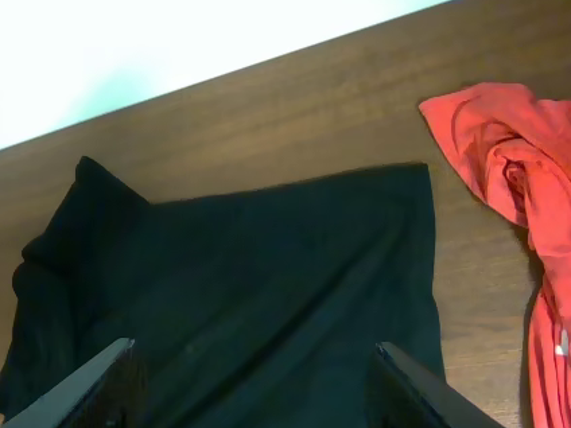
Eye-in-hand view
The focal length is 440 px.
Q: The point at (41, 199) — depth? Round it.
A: 66 centimetres
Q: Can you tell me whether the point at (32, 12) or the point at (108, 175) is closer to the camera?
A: the point at (32, 12)
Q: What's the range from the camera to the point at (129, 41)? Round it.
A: 56 centimetres
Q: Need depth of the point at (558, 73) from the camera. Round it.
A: 53 centimetres
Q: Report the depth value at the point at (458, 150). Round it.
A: 52 centimetres
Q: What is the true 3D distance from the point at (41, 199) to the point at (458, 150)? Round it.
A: 60 centimetres
